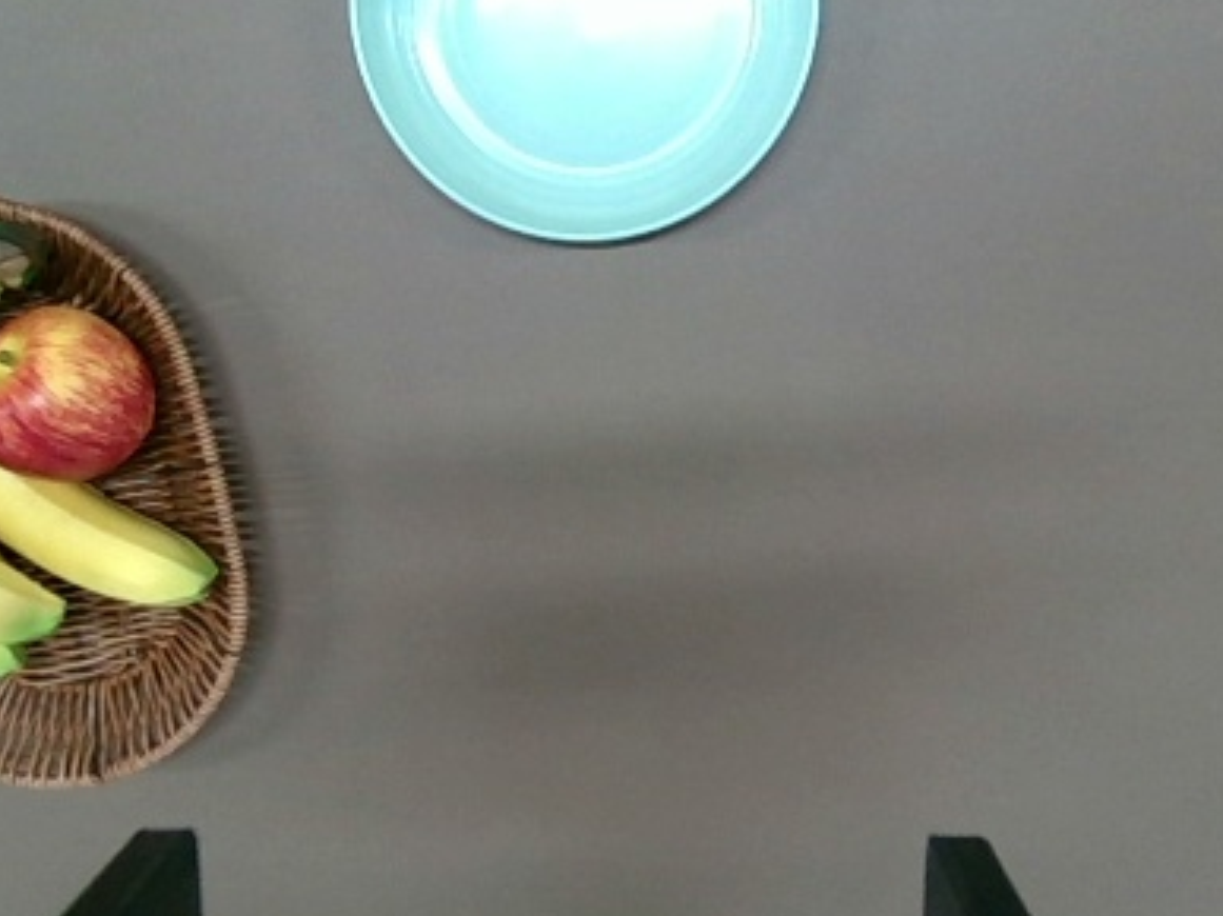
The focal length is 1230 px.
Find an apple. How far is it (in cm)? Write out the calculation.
Location: (55, 396)
Edges: (22, 467), (97, 318)
Apparent span = √((97 − 22)² + (467 − 318)²) = 167 px
Real span ≈ 7.1 cm
Depth = focal length × real span ÷ apparent span = 1230 × 7.1 ÷ 167 = 52.3 cm
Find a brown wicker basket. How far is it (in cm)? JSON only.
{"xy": [124, 683], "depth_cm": 58.2}
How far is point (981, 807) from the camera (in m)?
0.597
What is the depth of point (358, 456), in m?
0.574
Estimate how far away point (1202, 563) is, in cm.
57.2
